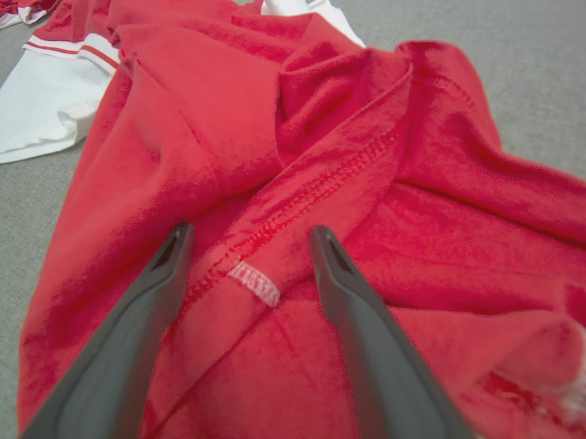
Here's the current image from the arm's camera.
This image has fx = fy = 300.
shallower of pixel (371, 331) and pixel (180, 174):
Pixel (371, 331)
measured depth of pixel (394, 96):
4.4 inches
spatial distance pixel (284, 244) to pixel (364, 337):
1.7 inches
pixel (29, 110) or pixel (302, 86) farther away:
Pixel (29, 110)
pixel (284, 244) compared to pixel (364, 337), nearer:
Pixel (364, 337)
